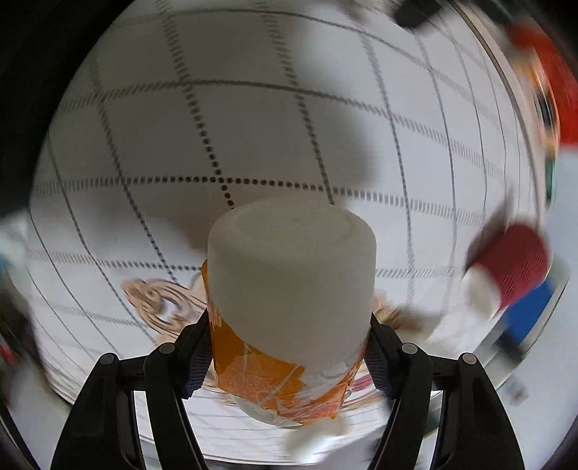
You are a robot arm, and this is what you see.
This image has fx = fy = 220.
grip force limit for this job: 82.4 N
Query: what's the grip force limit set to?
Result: 82.4 N
Query: Can you tell me whether point [128, 234] or point [139, 380] is closer to the camera?
Result: In the depth comparison of point [128, 234] and point [139, 380], the closer one is point [139, 380].
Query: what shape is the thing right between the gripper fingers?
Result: it's roughly a cylinder with rounded edges at the end.
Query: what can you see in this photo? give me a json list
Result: ["orange and white cylindrical object", "black gripper fingers", "white surface with dotted grid lines", "brown printed drawing", "dark red and white object", "blue object"]
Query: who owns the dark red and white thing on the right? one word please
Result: unknown
Query: The spot at [289, 289] closer than 50 millimetres to the lens? Write 1 for yes and 0 for no.
Result: 0
Query: Please report the distance between the lens and point [395, 130].
Result: The distance between the lens and point [395, 130] is 121 millimetres.
